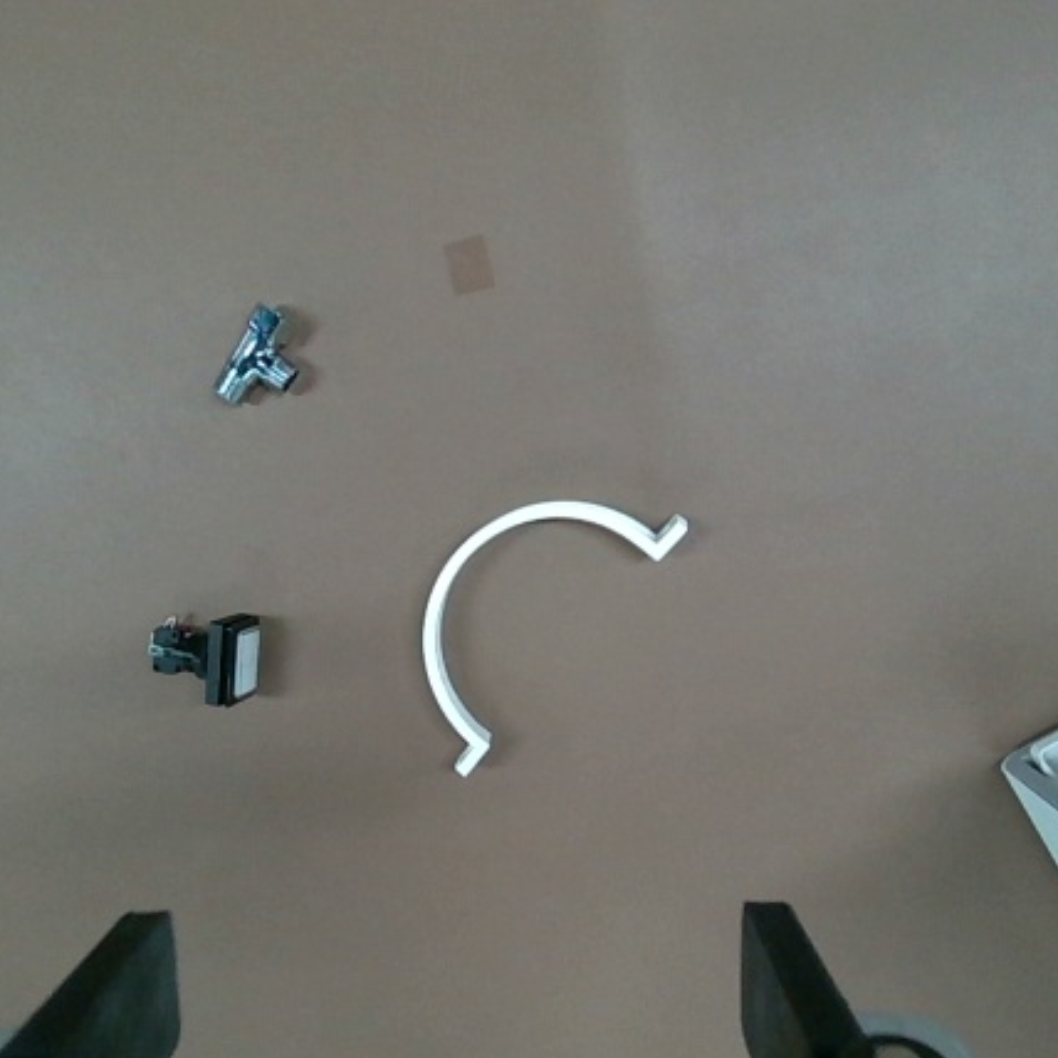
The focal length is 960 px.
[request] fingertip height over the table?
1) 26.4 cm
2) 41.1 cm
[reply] 2
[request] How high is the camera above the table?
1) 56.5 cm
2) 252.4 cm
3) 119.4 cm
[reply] 1
